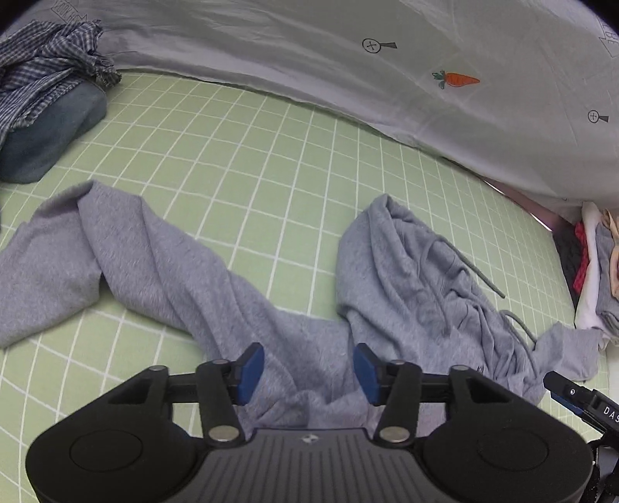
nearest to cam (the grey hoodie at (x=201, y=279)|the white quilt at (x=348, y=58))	The grey hoodie
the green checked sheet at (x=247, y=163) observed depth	30.4 centimetres
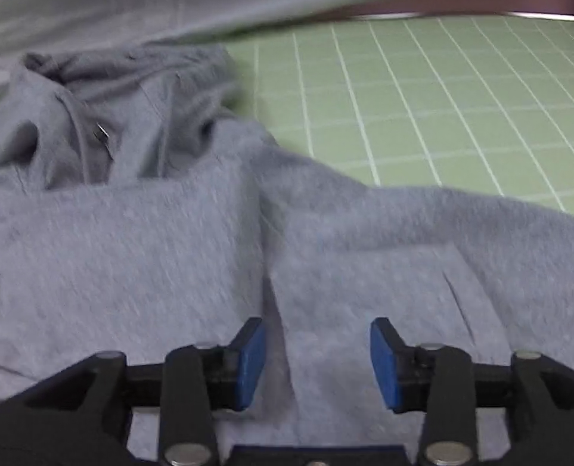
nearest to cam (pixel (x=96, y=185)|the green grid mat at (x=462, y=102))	Pixel (x=96, y=185)
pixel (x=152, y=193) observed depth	25.2 centimetres
